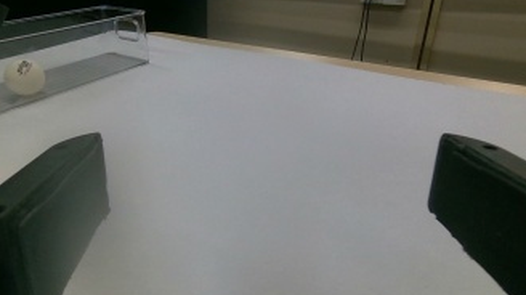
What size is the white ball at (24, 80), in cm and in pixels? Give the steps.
True size ≈ 3.8 cm
Endpoints: (24, 60), (24, 95)
Size in pixels = 95 − 60 = 35 px
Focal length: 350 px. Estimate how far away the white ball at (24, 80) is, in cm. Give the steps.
Distance = focal length × true size ÷ size in pixels = 350 × 3.8 ÷ 35 = 38.0 cm
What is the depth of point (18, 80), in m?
0.365
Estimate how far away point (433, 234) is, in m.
0.197
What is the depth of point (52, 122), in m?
0.343
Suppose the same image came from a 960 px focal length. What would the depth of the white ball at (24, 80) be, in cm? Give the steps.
Distance = focal length × true size ÷ size in pixels = 960 × 3.8 ÷ 35 = 104.2 cm
